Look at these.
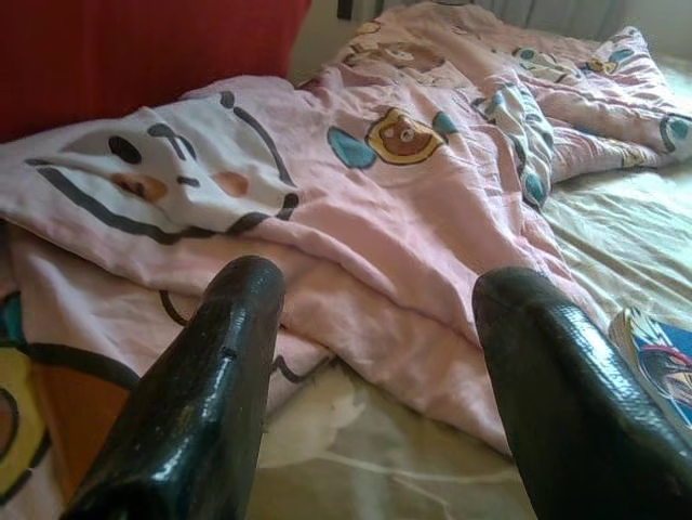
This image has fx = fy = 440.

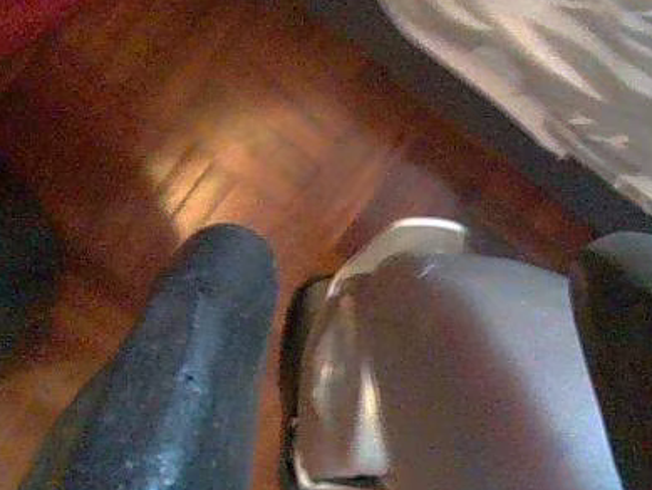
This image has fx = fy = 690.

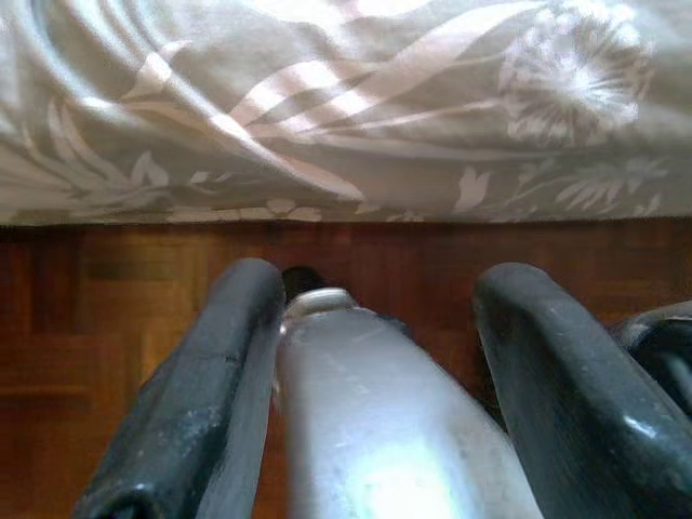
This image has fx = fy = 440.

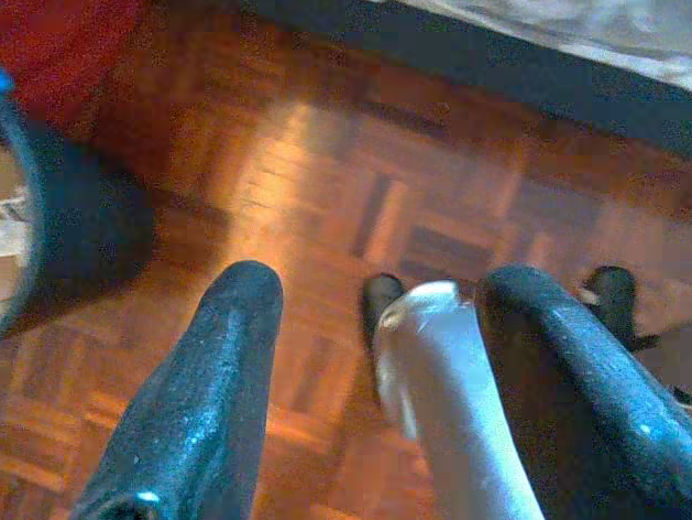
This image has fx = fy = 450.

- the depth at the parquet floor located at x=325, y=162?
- 65.9 cm.
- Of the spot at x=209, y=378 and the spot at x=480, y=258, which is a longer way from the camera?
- The spot at x=480, y=258.
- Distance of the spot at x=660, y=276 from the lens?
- 63.7 cm.
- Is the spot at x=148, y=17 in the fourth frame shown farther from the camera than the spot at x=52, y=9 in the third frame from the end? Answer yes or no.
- Yes.
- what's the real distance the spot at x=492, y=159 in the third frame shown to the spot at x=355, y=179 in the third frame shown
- 8.5 cm.
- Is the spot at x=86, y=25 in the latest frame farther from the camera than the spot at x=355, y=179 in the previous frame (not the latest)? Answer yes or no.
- Yes.
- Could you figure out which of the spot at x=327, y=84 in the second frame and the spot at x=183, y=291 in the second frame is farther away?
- The spot at x=327, y=84 in the second frame.
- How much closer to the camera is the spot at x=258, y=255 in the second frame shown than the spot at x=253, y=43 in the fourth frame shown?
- 55.9 cm.
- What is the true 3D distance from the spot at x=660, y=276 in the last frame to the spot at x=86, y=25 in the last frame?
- 84.6 cm.
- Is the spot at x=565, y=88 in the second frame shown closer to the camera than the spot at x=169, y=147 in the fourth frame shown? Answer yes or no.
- Yes.
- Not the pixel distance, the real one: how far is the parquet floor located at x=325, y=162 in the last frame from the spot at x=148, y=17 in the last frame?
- 34.3 cm.
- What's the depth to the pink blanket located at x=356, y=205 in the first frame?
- 32.5 cm.
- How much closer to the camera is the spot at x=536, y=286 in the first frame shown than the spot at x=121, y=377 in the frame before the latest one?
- 54.4 cm.
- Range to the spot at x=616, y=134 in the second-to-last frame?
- 25.4 cm.
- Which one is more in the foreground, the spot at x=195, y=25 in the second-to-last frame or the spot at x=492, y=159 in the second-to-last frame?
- The spot at x=195, y=25 in the second-to-last frame.
